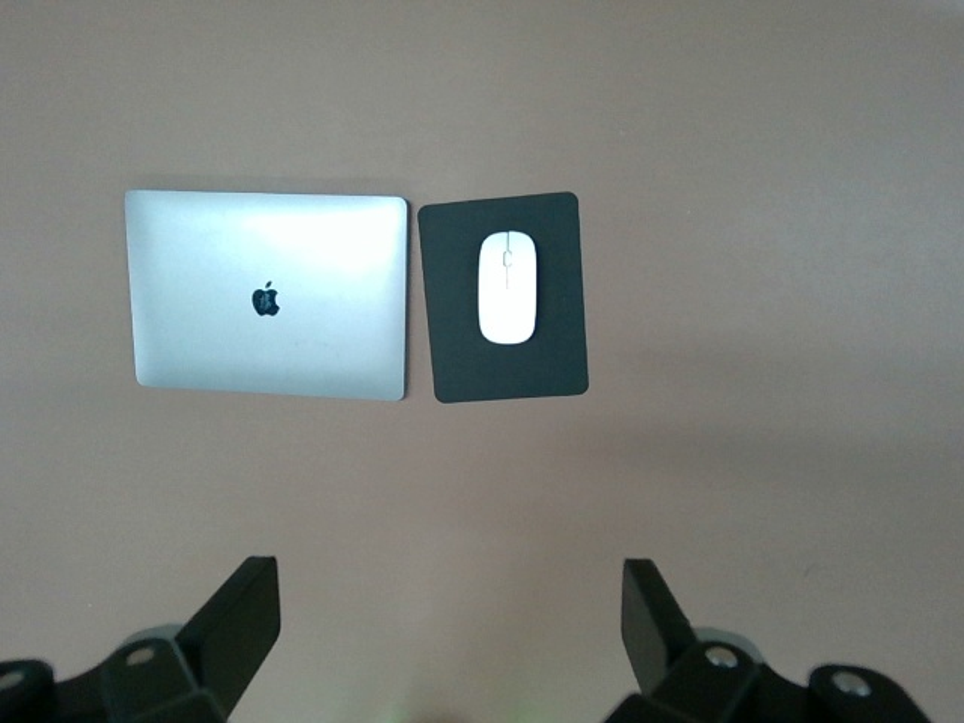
Q: Is the silver laptop at (265, 292) less likely than the white mouse at (506, 255) to fit entirely within the robot hand?
A: yes
Q: If the image were rotated 180 degrees, which side of the silver laptop at (265, 292) would the white mouse at (506, 255) be on, right or left?
A: left
Q: After a horizontal flip of the image, would the white mouse at (506, 255) sit on the left side of the silver laptop at (265, 292)?
A: yes
Q: Which of the white mouse at (506, 255) or the silver laptop at (265, 292) would throw a shadow covering less area if both stood equally far from a single light?
A: the white mouse
